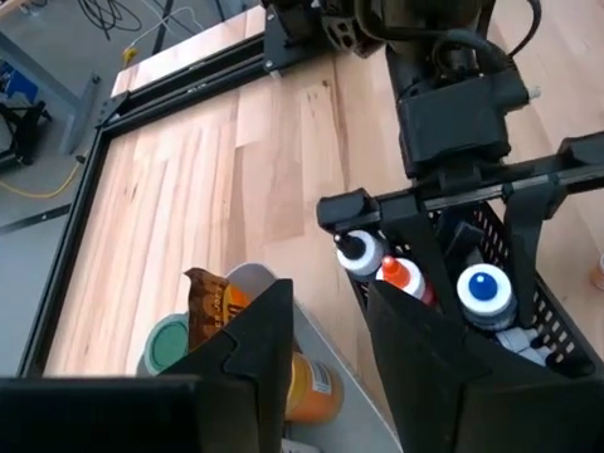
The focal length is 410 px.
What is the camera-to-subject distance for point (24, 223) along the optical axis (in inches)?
92.20

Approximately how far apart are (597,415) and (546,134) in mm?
383

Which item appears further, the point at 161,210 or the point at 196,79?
the point at 196,79

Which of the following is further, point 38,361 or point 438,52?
point 38,361

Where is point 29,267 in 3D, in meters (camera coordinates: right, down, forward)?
(-1.443, 0.216, 2.112)

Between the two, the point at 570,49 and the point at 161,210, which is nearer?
the point at 570,49

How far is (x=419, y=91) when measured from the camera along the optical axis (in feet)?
0.833

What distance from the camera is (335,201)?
264 mm

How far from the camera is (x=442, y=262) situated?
246 millimetres

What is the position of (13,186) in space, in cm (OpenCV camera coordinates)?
(-188.9, -25.9, 260.9)

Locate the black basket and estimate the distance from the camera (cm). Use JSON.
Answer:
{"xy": [542, 330], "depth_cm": 24.3}

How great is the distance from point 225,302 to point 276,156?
235 mm

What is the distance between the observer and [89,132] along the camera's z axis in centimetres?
255.2

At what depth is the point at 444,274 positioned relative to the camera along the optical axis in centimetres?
24.5

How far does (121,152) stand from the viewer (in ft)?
2.069

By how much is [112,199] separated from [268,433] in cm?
58.2

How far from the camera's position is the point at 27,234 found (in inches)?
89.32

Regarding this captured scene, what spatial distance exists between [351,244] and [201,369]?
0.205 m
